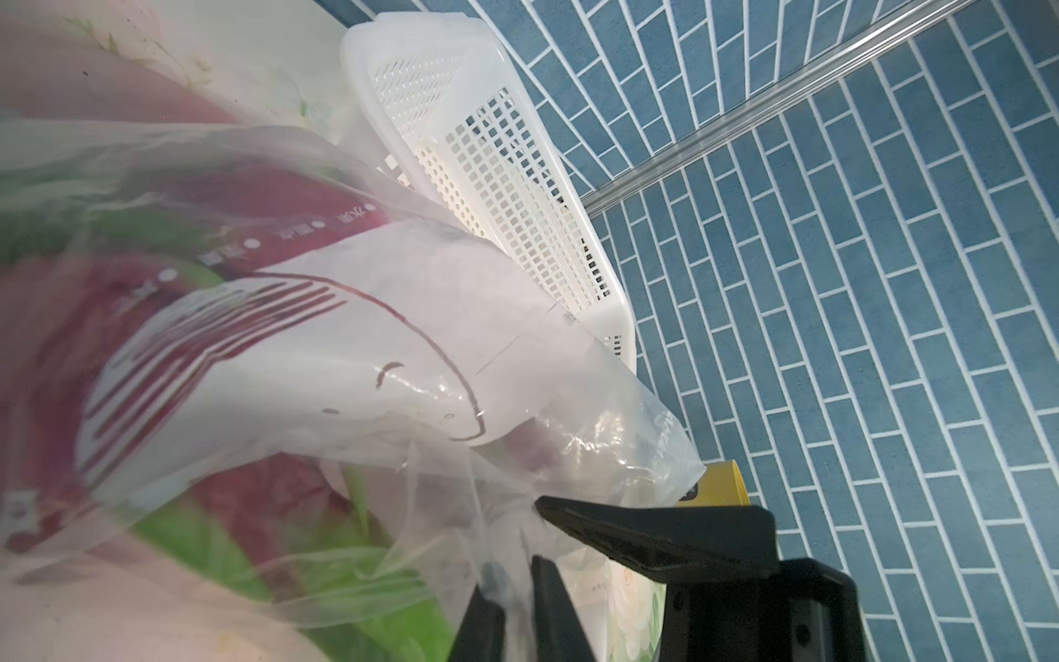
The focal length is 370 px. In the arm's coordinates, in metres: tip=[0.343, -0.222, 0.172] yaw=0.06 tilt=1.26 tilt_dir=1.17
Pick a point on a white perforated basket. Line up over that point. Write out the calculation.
White perforated basket: pixel (447, 108)
Where the gripper would land: (518, 564)
Offset right in the picture ≈ 0.031 m (measured in the arm's xy plane; from this camera angle, the point appears left of the landing spot)
Offset up in the picture ≈ 0.388 m
Picture right, in the arm's axes = (cos(yaw), sin(yaw)) = (cos(0.06), sin(0.06)) = (0.998, 0.060)
Picture up, in the arm's axes = (-sin(yaw), cos(yaw)) = (-0.060, 0.998)
Move = offset right · picture right + offset up · picture up = 0.031 · (0.998, 0.060) + 0.388 · (-0.060, 0.998) = (0.008, 0.389) m
Goal = tip + move = (0.343, -0.222) + (0.008, 0.389) = (0.351, 0.167) m
Distance to move = √(0.008² + 0.389²) = 0.389 m
Lined up already (within 0.02 m)? 0.389 ≥ 0.02, so no
